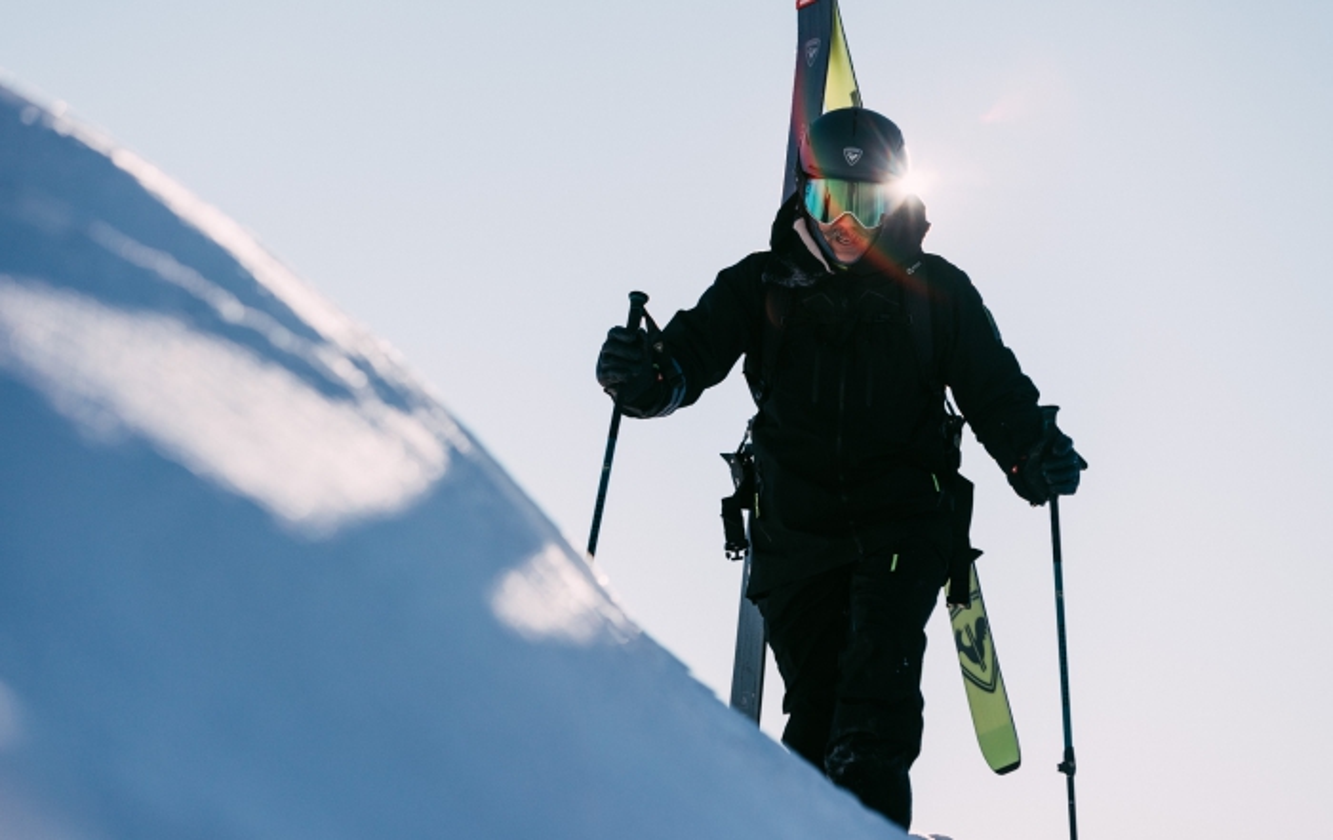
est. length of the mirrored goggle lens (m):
0.16
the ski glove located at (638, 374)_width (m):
0.13
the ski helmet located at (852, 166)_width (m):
0.21
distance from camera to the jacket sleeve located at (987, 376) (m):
3.56
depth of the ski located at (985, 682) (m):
4.76
